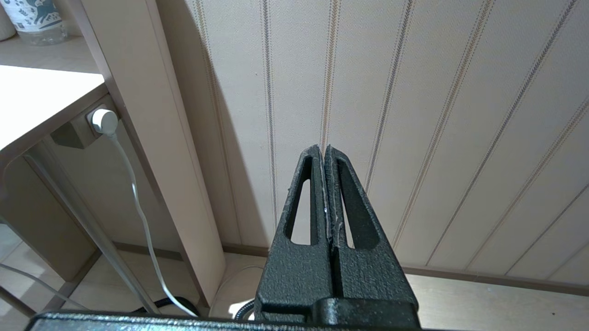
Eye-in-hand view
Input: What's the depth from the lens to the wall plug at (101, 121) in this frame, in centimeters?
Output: 39.2
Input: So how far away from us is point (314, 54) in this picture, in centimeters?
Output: 52.5
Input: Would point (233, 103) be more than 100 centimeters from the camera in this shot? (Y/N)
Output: N.
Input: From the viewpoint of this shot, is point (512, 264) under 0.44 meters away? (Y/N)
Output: N.
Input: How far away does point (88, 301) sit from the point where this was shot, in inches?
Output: 35.9
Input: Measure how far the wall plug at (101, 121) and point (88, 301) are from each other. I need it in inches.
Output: 31.7
